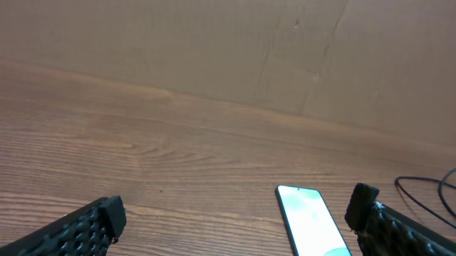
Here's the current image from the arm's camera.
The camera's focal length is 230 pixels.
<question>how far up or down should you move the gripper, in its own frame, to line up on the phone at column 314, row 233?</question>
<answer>down by 0.184 meters</answer>
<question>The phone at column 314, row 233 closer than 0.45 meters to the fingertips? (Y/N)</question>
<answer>Y</answer>
